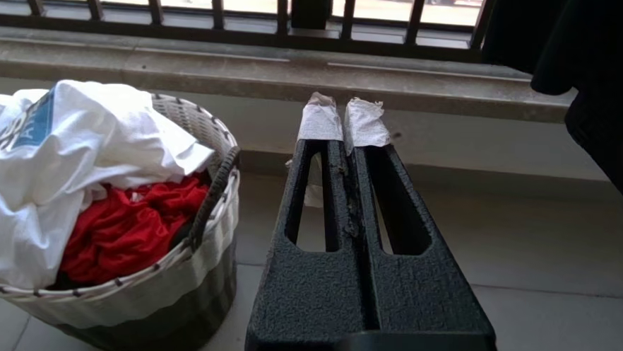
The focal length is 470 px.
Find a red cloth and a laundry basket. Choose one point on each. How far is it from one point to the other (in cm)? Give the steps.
Red cloth: pixel (126, 229), depth ≈ 54.0 cm
Laundry basket: pixel (147, 316), depth ≈ 59.6 cm
Gap in the image plane ≈ 12.5 cm
Depth gap = 59.6 − 54.0 = 5.6 cm
Straight-line distance = √(gap in the image plane² + depth gap²) = √(12.5² + 5.6²) = 13.7 cm
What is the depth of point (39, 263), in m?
0.519
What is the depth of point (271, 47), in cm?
93.9
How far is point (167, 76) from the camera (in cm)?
90.6
